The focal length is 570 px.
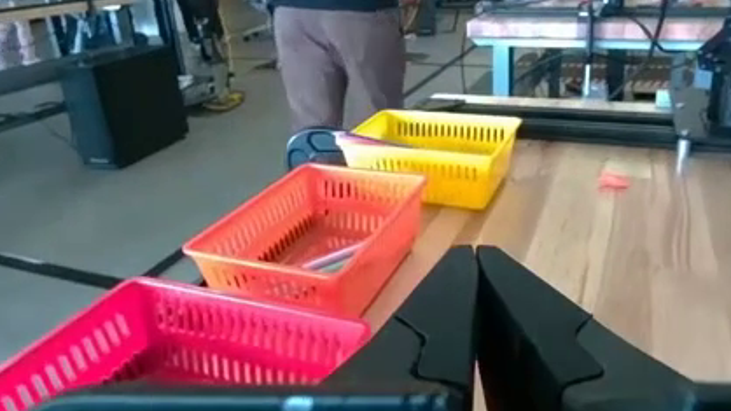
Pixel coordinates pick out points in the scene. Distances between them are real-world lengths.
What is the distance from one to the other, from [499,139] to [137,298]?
1.225ft

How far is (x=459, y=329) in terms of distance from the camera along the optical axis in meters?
0.071

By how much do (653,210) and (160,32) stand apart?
3.966 m

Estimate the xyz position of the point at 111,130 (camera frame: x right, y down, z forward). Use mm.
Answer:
(-1360, -410, 3200)

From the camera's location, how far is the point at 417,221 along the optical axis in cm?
44.9

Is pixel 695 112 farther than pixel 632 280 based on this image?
Yes

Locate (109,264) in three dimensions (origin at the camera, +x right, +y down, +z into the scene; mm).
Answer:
(-981, 227, 2323)

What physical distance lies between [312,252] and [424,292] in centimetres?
37.6

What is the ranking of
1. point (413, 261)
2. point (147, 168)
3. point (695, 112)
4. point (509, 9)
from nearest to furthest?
point (413, 261)
point (695, 112)
point (509, 9)
point (147, 168)

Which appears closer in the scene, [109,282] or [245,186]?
[109,282]

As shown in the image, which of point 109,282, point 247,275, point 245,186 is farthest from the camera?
point 245,186

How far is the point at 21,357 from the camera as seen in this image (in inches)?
11.28

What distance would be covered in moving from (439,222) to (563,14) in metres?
1.295

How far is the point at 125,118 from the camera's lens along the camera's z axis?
3.264m

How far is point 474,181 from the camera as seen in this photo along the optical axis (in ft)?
1.621

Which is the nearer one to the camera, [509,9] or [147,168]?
[509,9]

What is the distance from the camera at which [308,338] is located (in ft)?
0.971

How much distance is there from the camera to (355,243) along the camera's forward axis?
1.508ft

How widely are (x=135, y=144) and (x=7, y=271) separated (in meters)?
1.160

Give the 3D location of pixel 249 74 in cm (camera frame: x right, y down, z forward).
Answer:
(-103.3, -118.5, 519.6)

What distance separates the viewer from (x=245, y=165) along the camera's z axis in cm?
317.8

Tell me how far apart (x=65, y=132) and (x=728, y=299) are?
423.0 centimetres

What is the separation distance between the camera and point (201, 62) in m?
4.488
